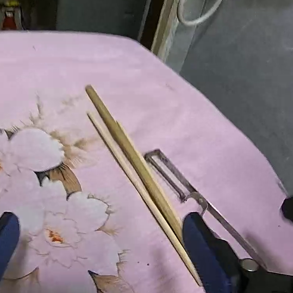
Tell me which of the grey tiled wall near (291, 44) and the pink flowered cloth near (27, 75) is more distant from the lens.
grey tiled wall
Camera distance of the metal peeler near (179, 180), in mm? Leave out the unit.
207
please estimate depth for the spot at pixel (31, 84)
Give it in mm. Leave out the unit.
240
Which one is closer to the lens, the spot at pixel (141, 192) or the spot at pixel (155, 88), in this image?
spot at pixel (141, 192)
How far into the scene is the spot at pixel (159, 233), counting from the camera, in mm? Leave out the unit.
167
